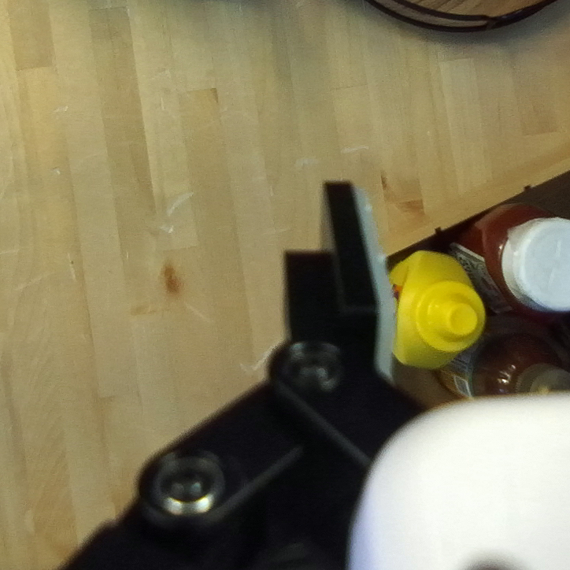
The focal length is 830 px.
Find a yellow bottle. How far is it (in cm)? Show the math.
Pixel: (438, 312)
Edge pixels: (435, 252), (440, 367)
Apparent span = √((440 − 435)² + (367 − 252)²) = 115 px
Real span ≈ 6.6 cm
Depth = focal length × real span / apparent span = 830 × 6.6 / 115 = 47.6 cm
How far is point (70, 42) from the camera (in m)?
0.599
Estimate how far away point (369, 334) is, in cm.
12.2
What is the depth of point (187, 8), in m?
0.608
